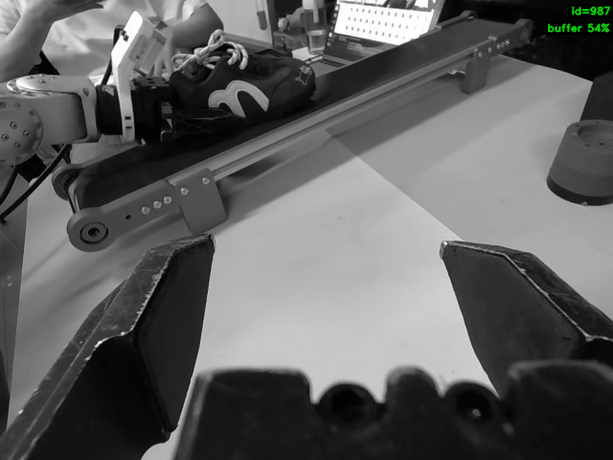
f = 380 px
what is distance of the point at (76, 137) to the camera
Depth: 354 mm.
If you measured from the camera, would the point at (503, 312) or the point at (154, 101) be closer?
the point at (503, 312)
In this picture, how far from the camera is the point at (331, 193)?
It's roughly 438 mm from the lens.
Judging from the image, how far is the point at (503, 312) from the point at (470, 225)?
About 320 mm, straight-line.
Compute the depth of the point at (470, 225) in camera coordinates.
371 mm.
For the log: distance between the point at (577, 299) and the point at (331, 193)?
The distance is about 377 mm.
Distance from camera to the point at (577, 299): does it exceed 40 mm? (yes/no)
yes
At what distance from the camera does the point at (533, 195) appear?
Close to 393 mm.
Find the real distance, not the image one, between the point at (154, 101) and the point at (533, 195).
Around 398 mm.
